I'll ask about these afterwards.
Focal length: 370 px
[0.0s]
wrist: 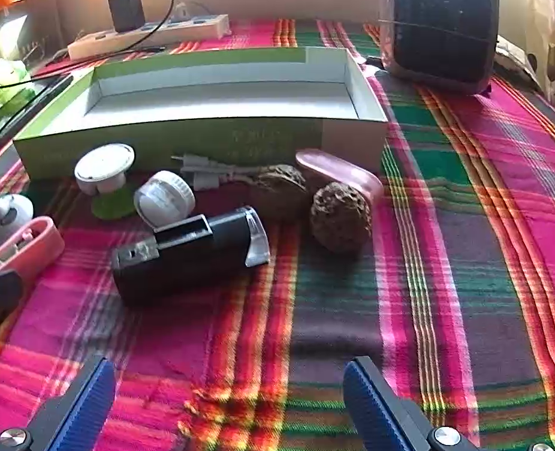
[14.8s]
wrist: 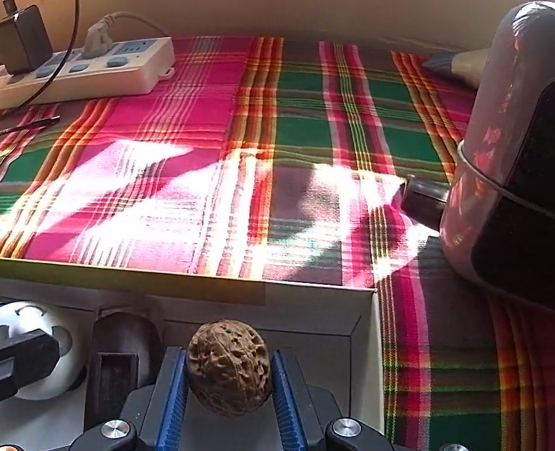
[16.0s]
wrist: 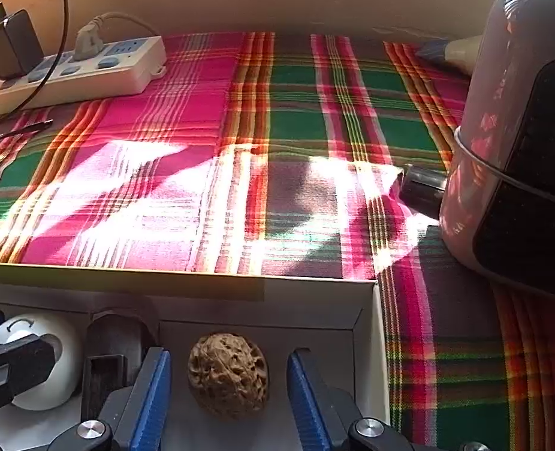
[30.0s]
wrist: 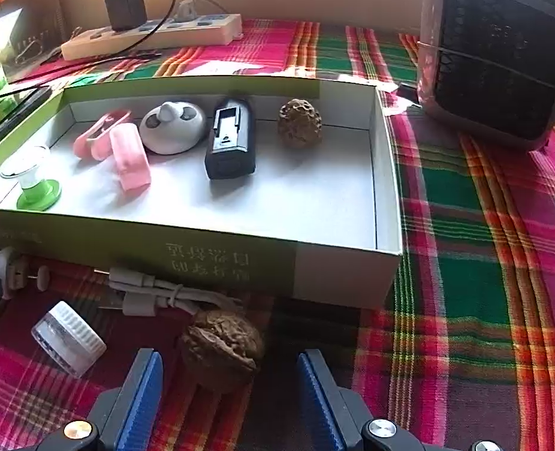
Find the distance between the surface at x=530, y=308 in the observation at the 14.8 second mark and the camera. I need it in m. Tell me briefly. Roughly 0.154 m from the viewpoint.
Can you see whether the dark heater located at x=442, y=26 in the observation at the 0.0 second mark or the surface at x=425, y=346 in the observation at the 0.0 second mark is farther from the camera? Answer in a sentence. The dark heater located at x=442, y=26 in the observation at the 0.0 second mark lies farther out.
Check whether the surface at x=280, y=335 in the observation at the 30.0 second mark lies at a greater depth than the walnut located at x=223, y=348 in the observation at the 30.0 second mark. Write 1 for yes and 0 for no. 1
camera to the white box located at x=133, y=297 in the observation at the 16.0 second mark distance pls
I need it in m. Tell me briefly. Maybe 0.126 m.
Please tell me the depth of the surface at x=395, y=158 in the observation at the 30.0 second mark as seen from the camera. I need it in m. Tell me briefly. The depth is 0.229 m.
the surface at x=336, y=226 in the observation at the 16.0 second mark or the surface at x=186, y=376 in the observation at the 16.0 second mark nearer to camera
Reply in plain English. the surface at x=186, y=376 in the observation at the 16.0 second mark
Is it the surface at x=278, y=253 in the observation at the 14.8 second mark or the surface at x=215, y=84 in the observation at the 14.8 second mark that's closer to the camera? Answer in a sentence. The surface at x=278, y=253 in the observation at the 14.8 second mark is the nearer one.
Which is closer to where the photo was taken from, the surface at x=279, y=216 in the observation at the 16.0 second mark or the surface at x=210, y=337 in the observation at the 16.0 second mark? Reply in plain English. Looks like the surface at x=210, y=337 in the observation at the 16.0 second mark.
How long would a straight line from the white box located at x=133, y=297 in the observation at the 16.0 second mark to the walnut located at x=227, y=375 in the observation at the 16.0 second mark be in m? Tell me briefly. Roughly 0.049 m in a straight line.
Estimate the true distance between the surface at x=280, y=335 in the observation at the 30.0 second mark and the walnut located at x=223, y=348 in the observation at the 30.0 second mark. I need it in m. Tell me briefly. Roughly 0.035 m.
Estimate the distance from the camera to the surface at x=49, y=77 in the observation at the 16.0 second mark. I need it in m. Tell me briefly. About 0.258 m from the camera.
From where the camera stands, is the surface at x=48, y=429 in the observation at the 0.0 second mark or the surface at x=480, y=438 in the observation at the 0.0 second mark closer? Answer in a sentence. The surface at x=48, y=429 in the observation at the 0.0 second mark is in front.
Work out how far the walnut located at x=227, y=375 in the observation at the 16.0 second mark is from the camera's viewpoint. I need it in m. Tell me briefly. The depth is 0.102 m.
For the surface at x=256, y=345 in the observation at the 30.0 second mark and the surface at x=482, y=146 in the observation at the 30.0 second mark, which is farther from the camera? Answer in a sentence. The surface at x=482, y=146 in the observation at the 30.0 second mark is farther.
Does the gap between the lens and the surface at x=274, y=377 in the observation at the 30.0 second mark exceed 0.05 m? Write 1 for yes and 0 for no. 1
